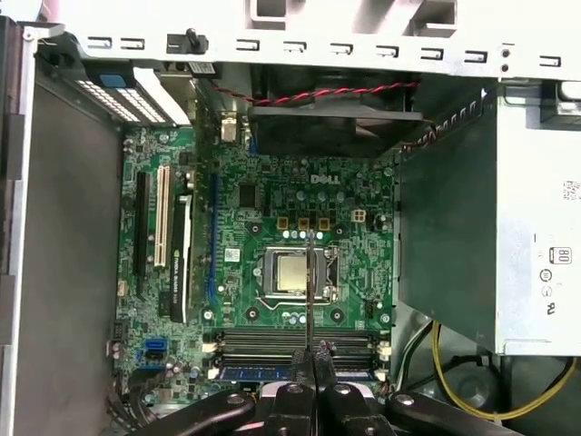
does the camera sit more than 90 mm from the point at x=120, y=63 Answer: yes
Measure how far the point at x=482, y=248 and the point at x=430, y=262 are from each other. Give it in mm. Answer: 71 mm
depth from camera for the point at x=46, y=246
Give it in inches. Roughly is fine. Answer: 9 in
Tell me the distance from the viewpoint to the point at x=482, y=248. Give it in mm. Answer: 198 mm
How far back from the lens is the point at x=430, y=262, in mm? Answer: 266 mm
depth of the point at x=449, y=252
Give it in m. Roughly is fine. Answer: 0.24 m
